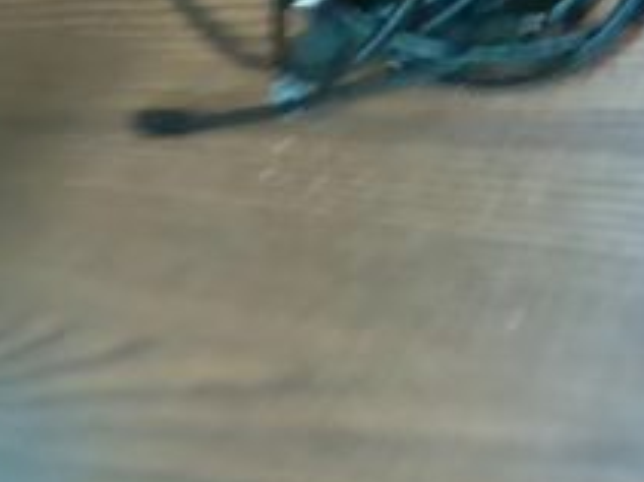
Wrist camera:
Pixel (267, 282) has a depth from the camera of 37 centimetres.
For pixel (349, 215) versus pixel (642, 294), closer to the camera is pixel (642, 294).
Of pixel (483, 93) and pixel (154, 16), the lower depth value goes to pixel (483, 93).
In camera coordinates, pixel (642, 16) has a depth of 30 centimetres.
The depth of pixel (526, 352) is 32 centimetres.
